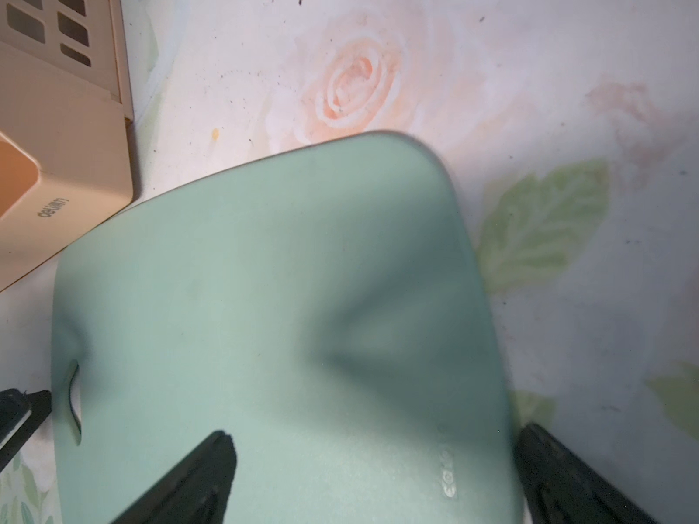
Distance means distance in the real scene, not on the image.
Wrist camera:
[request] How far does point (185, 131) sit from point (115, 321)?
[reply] 13 centimetres
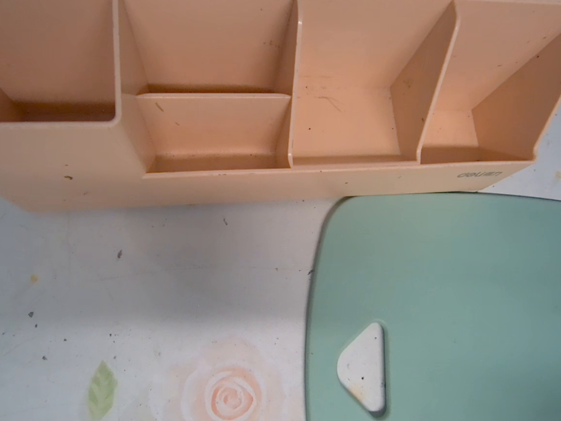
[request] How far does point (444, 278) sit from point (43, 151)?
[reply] 25 centimetres
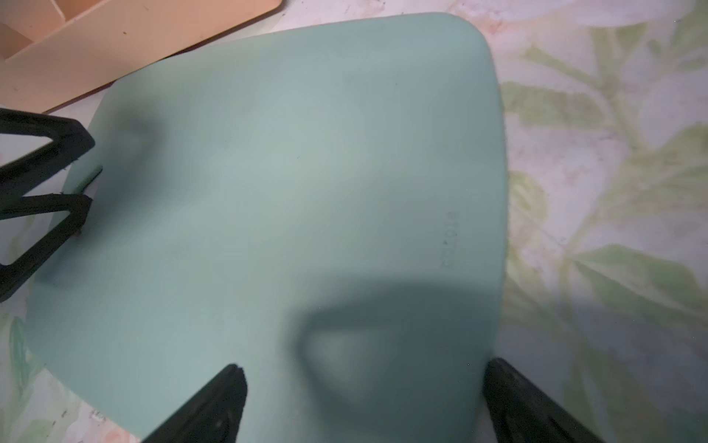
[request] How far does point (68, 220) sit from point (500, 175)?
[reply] 29 centimetres
